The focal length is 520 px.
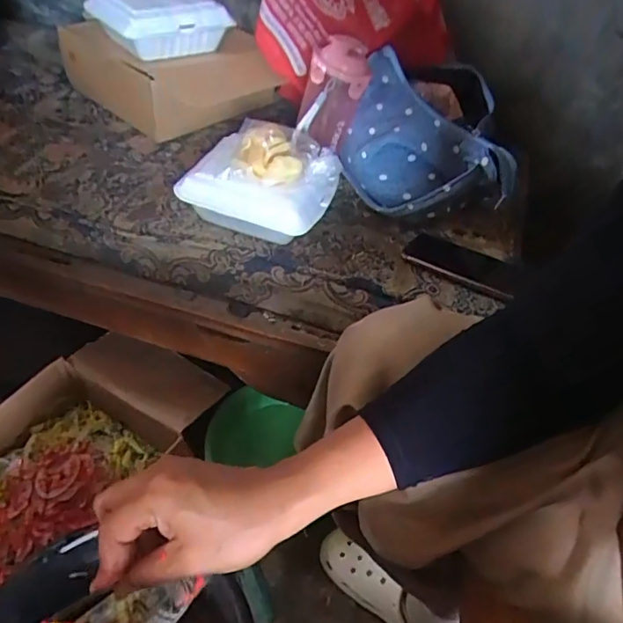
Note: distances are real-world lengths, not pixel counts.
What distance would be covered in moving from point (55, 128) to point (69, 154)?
0.073m

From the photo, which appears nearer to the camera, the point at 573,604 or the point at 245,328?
the point at 573,604

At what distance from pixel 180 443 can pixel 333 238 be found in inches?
13.79

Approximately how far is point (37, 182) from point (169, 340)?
27.5 cm

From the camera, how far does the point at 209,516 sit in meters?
0.302

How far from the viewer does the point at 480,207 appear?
761mm

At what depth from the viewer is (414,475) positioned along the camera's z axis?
36.2 centimetres

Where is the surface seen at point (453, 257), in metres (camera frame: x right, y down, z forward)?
(0.202, -0.077, 0.735)

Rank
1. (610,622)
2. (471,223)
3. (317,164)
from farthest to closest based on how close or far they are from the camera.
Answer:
1. (471,223)
2. (317,164)
3. (610,622)

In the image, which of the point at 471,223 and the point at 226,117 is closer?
the point at 471,223

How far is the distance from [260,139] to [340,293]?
0.210 meters

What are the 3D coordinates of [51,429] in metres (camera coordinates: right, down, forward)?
(-0.402, 0.183, 0.797)

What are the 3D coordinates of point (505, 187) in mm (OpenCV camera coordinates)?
(253, -161, 672)

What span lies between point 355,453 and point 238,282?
35.2 cm

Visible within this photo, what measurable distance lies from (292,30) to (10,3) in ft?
1.592

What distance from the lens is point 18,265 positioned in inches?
26.51

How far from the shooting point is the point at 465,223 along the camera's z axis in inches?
30.08

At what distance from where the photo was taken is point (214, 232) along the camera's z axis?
66.6cm

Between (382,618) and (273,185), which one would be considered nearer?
(273,185)

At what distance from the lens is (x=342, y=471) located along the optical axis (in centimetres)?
33.3

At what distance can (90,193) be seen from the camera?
0.709 meters

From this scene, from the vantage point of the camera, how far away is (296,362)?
648mm

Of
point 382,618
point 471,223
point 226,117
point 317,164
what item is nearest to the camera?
point 317,164
